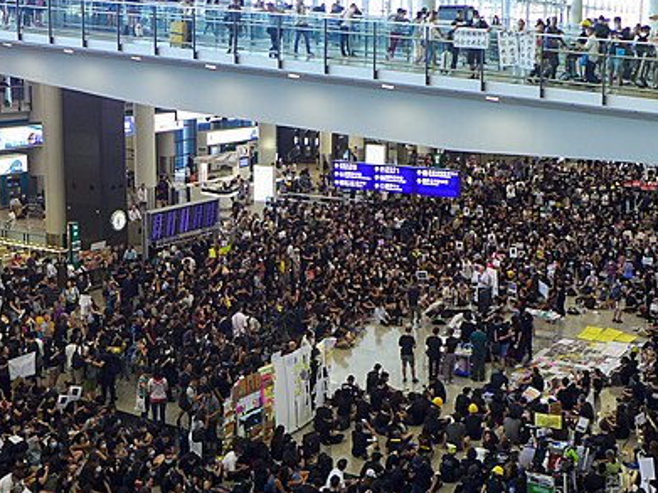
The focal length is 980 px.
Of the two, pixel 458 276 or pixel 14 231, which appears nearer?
pixel 458 276

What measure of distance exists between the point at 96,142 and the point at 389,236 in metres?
8.58

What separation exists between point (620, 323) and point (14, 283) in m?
13.0

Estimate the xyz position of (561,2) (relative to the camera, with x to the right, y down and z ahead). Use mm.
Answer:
(13507, -14179, 55731)

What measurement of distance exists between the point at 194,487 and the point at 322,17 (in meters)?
9.14

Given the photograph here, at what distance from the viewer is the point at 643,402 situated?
15.4m

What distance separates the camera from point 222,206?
119 feet

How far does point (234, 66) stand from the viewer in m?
19.4

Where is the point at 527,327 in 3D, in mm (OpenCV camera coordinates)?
(3788, 1532, 18659)

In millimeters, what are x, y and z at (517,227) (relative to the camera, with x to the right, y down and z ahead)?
(5289, -523, 27300)

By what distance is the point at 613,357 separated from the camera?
18203 mm

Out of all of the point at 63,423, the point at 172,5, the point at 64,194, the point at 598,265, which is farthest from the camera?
the point at 64,194

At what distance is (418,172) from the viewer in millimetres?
24217

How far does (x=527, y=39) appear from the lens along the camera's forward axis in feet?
51.5

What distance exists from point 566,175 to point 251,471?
2700cm

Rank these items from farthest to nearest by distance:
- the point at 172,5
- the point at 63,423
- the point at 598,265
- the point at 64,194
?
the point at 64,194 → the point at 598,265 → the point at 172,5 → the point at 63,423

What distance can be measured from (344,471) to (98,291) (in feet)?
42.0

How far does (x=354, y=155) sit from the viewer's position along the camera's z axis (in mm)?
43603

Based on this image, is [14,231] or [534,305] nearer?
[534,305]

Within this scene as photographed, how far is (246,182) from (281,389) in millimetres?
23409

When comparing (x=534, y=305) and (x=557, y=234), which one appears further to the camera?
(x=557, y=234)

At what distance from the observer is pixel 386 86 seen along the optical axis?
1802 centimetres

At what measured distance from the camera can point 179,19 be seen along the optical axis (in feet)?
64.4
